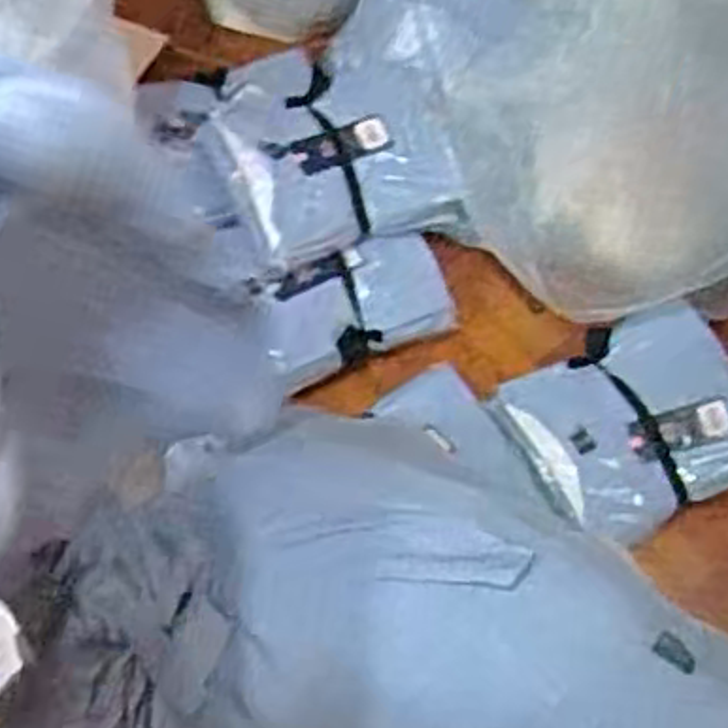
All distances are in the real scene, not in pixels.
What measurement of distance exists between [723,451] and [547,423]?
18.8cm

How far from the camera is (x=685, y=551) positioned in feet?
4.500

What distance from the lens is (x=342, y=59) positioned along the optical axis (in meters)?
1.407

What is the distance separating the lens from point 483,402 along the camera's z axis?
1.368 metres

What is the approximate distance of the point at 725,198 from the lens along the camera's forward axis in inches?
51.91

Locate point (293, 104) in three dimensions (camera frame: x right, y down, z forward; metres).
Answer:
(-0.083, -0.306, 1.405)

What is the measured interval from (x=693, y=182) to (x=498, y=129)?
227mm

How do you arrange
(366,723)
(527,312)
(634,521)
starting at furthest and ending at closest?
(527,312) → (634,521) → (366,723)

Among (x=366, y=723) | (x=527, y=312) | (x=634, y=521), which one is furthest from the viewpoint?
(x=527, y=312)

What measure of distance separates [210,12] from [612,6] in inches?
22.37

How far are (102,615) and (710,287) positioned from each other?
0.879 m

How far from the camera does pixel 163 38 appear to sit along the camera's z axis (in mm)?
1580

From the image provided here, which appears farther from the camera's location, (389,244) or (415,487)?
(389,244)

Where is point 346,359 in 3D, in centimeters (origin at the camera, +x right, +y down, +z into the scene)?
(-2.1, -0.6, 139.4)

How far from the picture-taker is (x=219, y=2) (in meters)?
1.580

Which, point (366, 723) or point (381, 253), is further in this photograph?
point (381, 253)

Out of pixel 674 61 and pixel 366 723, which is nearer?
pixel 366 723

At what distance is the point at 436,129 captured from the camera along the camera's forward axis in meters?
1.400

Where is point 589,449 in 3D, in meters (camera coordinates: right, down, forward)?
(0.241, 0.091, 1.308)

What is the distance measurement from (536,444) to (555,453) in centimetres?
2.3

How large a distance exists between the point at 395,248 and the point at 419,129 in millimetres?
143

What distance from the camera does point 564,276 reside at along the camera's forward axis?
1.391m

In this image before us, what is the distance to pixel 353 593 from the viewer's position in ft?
2.262
